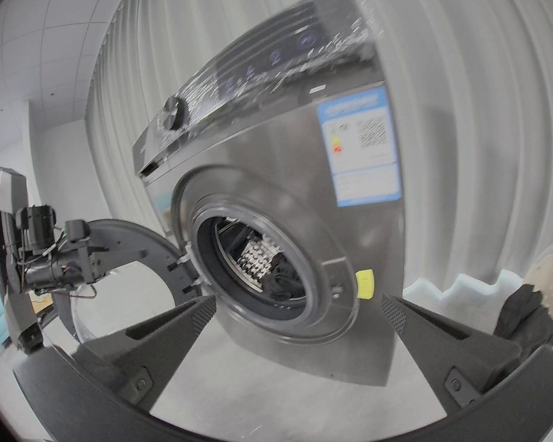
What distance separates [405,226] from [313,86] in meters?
0.178

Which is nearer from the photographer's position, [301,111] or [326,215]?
[301,111]

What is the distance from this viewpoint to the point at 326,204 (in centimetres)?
20.1

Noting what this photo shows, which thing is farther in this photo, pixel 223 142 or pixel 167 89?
pixel 167 89

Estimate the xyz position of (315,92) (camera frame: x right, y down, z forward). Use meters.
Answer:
(0.037, -0.127, 0.147)

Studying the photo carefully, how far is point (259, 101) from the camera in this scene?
17.7cm

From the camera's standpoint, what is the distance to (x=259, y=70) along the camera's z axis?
0.155 metres

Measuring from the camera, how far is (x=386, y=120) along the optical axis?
0.426 feet

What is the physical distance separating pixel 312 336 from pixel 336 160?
14.99 inches

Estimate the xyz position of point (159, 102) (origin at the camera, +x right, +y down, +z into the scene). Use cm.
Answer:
(-71.7, -68.1, 82.5)

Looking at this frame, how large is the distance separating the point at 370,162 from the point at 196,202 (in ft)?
1.049

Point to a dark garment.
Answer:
(524, 319)

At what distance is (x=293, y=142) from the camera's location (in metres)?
0.185

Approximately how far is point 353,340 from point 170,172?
503 millimetres

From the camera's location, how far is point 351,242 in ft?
0.682

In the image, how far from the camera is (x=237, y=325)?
1.770ft

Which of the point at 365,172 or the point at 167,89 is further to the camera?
the point at 167,89

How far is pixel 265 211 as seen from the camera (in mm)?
266
